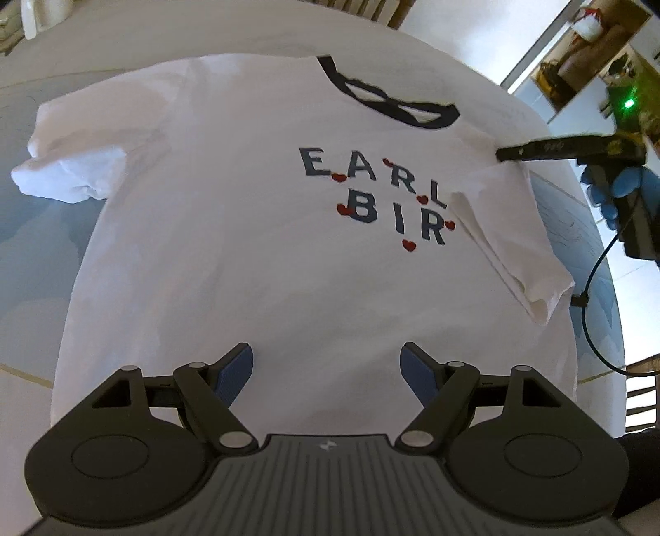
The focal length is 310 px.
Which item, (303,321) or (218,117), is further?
(218,117)

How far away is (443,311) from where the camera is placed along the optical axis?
200mm

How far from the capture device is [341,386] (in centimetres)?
15.9

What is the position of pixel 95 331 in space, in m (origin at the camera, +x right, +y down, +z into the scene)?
(-0.122, 0.031, 0.126)

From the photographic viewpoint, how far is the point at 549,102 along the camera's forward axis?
178.1 cm

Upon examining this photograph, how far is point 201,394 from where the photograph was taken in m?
0.076

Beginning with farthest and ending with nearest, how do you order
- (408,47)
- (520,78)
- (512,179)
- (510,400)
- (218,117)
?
(520,78) → (408,47) → (512,179) → (218,117) → (510,400)

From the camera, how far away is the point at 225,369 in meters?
0.100

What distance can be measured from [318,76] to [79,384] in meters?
0.310

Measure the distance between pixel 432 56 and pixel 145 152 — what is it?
0.434 meters

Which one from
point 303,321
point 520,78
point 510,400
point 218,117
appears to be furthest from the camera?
point 520,78

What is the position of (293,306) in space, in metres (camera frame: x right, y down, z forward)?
(-0.020, 0.019, 0.168)

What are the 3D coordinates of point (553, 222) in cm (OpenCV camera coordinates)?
(27.6, -6.2, 30.5)

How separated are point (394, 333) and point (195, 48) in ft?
1.050

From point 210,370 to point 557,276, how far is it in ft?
0.998

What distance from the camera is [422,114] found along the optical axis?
0.939 feet

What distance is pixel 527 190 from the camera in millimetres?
300

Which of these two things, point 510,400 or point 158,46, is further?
point 158,46

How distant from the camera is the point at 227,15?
0.273 metres

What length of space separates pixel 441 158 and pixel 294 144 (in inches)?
5.49

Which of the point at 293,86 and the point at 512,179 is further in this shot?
the point at 512,179

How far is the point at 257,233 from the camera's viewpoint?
17.7 centimetres

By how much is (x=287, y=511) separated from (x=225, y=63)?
1.033 feet
